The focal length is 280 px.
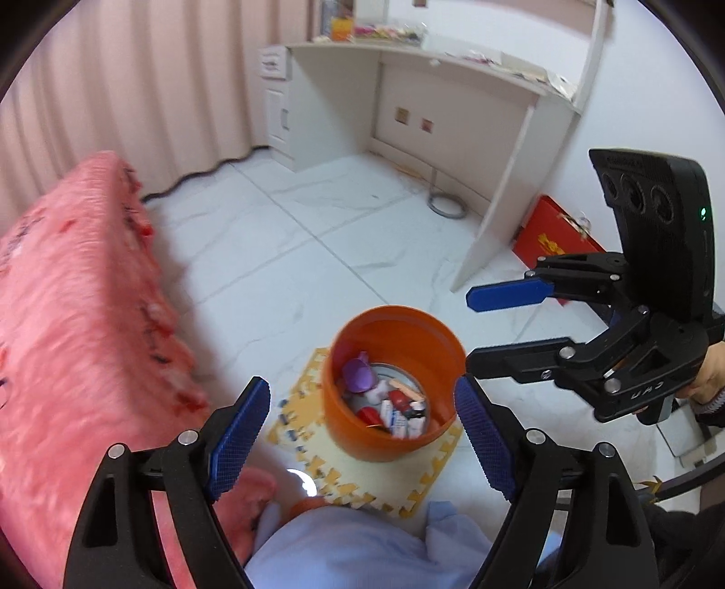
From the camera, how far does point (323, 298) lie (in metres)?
0.894

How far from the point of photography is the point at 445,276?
0.990 metres

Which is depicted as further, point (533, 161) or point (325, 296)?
point (325, 296)

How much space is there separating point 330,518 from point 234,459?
387 millimetres

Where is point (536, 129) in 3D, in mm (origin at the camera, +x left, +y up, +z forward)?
(-426, 441, 464)

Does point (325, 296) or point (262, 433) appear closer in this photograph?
point (262, 433)

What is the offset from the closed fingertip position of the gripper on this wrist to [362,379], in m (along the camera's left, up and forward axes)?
(-0.007, -0.110, 0.459)

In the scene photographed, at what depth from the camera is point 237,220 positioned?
43.12 inches

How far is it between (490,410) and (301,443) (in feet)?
1.949

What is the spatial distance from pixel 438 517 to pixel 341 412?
1.558ft

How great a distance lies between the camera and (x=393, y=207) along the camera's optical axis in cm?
119.9

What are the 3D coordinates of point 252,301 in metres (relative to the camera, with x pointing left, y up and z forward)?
(0.350, 0.037, 0.867)

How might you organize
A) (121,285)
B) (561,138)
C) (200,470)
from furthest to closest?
1. (561,138)
2. (121,285)
3. (200,470)

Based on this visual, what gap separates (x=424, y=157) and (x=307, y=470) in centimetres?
150.5

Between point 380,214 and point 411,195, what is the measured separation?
0.243m

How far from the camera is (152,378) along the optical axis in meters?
0.318

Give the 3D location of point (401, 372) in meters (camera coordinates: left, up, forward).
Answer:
(-0.098, -0.140, 0.641)

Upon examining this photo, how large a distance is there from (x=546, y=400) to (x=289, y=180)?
1.483 m

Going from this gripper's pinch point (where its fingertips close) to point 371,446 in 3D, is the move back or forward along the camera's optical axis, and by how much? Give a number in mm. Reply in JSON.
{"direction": "forward", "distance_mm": 258}

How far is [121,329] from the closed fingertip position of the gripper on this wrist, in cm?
37.4

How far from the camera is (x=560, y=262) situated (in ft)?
0.538

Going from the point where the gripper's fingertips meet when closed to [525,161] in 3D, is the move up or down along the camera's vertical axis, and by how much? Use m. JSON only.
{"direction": "up", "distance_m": 0.431}

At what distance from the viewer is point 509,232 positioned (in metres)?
0.949

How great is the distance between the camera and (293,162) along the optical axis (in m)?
1.296

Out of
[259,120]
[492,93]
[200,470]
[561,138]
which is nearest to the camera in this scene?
[200,470]

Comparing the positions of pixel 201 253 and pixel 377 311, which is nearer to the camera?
pixel 377 311

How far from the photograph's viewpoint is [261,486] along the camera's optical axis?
0.378 m
